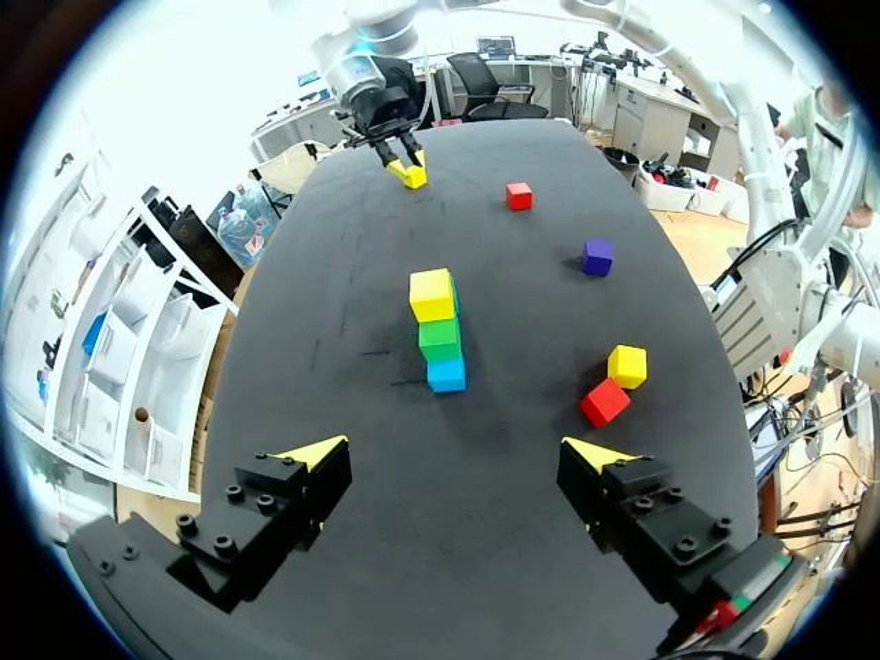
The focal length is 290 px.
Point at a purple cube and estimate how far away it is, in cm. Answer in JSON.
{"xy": [597, 250], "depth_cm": 29.3}
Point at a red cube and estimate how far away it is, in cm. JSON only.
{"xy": [607, 402], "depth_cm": 21.4}
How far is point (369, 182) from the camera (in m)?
0.50
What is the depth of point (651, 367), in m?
0.25
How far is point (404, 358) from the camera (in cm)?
29.6
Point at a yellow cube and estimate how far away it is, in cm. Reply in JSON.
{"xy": [432, 301], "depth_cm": 21.8}
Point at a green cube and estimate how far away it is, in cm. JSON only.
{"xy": [437, 336], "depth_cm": 23.1}
